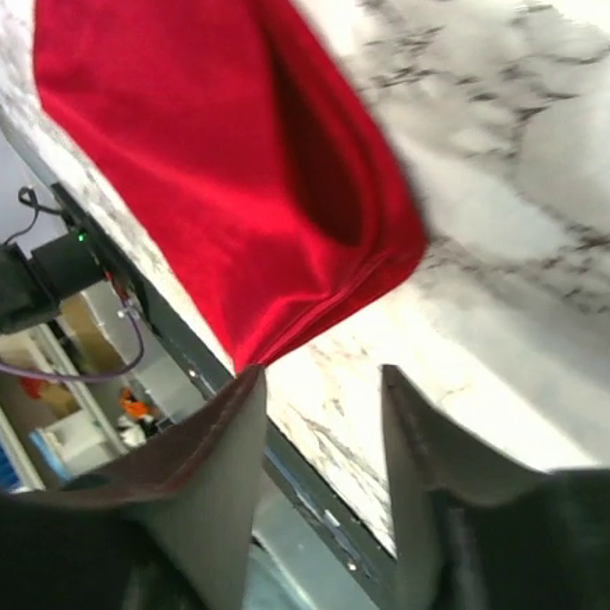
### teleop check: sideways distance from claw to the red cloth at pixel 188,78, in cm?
Left 5.4 cm

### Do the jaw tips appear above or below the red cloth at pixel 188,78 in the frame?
Below

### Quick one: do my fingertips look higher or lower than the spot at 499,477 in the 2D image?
Higher

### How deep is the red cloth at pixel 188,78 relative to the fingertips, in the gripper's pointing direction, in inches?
4.8 in

